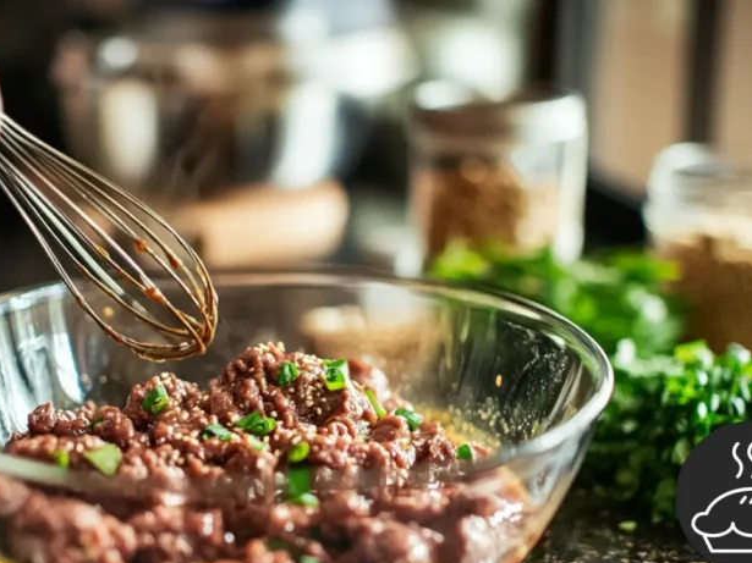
**is the ground beef behind the green herb bunch at pixel [581, 291] depth-wise**
No.

**What's the depth of the stainless steel bowl at pixel [223, 100] in this frame, in millimetres?**
1112 mm.

**How far is the surface at [652, 553] from where the picture was taken, in millimetres?**
688 mm.

**What distance separates the surface at [462, 336] from the camera, in millimetres?**
726 mm.

**What depth would a depth sensor at the camera report for the surface at [307, 281], in millimetres?**
759 mm.

